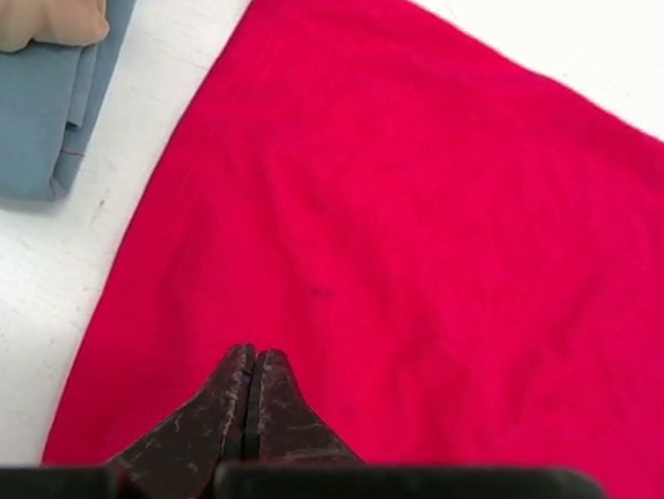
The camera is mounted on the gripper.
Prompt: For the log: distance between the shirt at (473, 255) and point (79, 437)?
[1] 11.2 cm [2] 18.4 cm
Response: [2] 18.4 cm

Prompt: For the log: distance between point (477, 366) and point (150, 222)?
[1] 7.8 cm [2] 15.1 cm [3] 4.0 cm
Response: [2] 15.1 cm

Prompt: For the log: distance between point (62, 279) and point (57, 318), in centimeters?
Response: 1.6 cm

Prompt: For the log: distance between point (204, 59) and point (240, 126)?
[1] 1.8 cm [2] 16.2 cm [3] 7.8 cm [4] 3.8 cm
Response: [4] 3.8 cm

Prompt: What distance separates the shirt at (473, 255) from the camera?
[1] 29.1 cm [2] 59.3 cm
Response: [1] 29.1 cm

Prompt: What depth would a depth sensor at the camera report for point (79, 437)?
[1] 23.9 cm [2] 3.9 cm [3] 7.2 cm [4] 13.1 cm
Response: [1] 23.9 cm

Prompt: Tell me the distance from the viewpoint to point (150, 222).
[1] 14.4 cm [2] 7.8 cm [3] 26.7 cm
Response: [3] 26.7 cm

